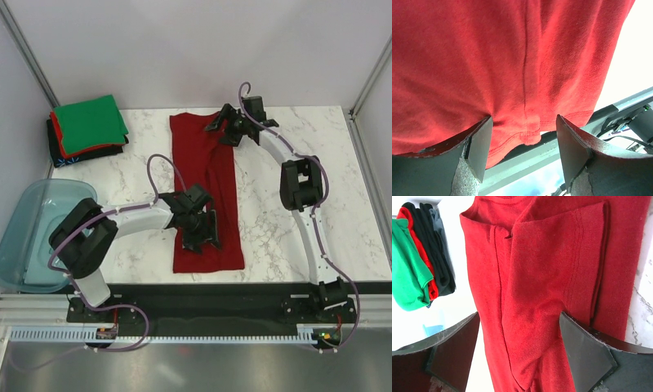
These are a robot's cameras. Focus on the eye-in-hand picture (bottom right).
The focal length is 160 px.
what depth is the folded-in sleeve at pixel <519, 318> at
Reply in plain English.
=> Somewhere near 15.3 centimetres.
